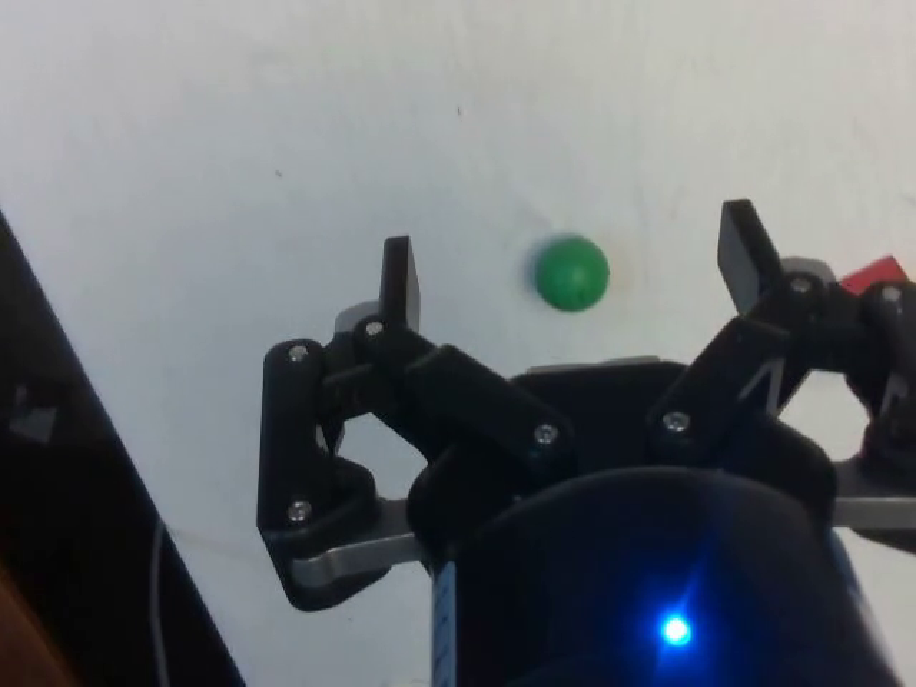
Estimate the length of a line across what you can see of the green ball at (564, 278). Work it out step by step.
Actual span ≈ 4.4 cm
Edge pixels: (543, 300), (598, 245)
Span in the image = √((598 - 543)² + (300 - 245)²) = 78 px
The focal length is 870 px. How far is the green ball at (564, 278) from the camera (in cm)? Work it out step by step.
Depth = focal length · actual span / span in the image = 870 · 4.4 / 78 = 49.1 cm
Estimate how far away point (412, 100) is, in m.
0.478
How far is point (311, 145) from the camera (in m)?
0.498
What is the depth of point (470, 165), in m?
0.497
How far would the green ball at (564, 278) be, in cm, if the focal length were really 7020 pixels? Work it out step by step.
Depth = focal length · actual span / span in the image = 7020 · 4.4 / 78 = 396.0 cm
